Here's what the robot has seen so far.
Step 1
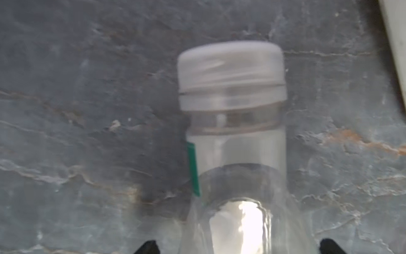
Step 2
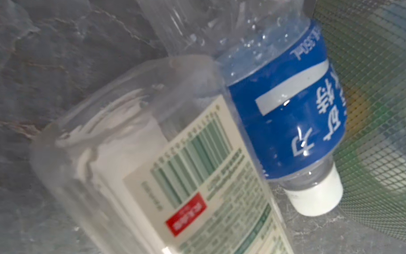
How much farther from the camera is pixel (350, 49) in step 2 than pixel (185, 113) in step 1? 49 mm
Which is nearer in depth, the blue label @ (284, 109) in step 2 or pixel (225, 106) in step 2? Pixel (225, 106) in step 2
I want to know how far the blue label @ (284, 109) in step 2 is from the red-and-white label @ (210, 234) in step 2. Approx. 54 mm
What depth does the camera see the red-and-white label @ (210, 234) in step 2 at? Approx. 91 mm
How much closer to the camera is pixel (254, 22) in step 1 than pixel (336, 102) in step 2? 20 mm
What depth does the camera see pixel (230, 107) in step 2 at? Approx. 96 mm
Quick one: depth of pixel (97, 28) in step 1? Approx. 105 mm
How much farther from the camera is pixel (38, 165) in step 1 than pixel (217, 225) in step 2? 20 mm
